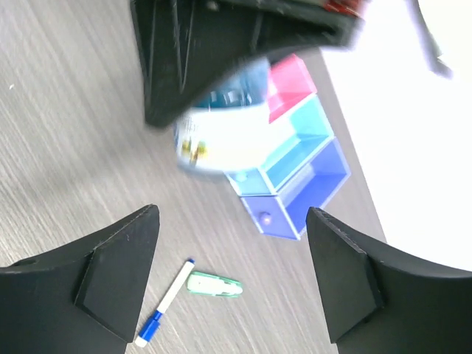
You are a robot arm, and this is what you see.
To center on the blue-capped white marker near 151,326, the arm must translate left.
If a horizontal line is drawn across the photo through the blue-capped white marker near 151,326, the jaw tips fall above it.
